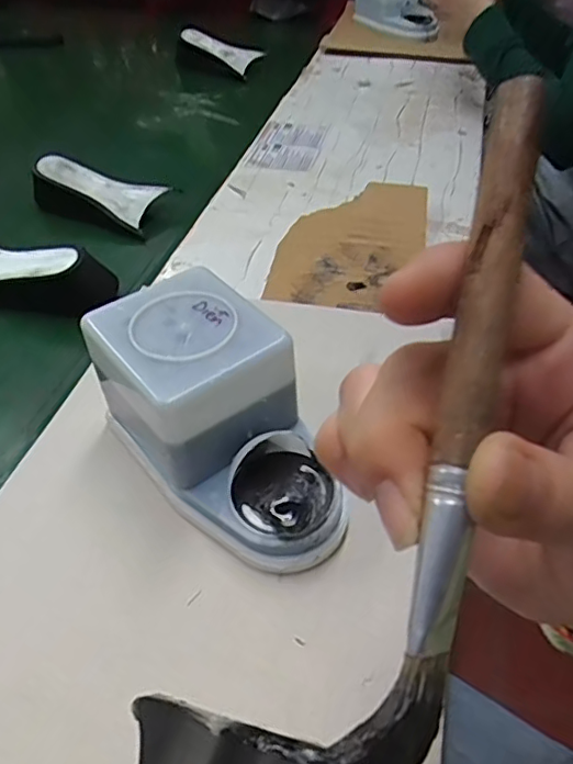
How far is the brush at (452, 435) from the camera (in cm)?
12.4
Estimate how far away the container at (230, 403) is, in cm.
39.8
